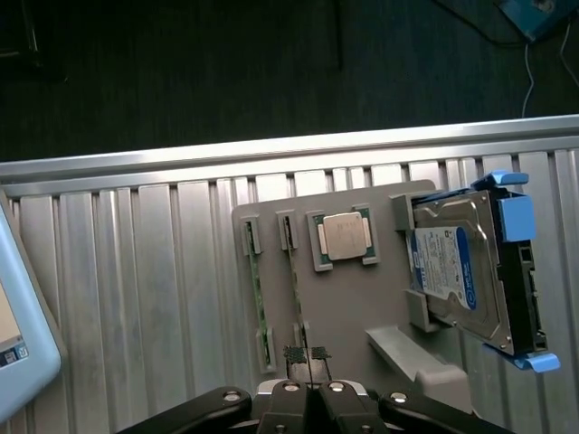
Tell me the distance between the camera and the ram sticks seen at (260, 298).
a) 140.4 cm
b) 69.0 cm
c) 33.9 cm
c) 33.9 cm
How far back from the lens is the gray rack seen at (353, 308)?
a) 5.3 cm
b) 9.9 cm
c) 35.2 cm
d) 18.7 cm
c) 35.2 cm
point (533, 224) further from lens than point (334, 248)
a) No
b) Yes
a) No
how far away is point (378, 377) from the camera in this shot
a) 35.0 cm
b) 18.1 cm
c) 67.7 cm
a) 35.0 cm
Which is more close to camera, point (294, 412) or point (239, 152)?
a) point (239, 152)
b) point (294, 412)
b) point (294, 412)
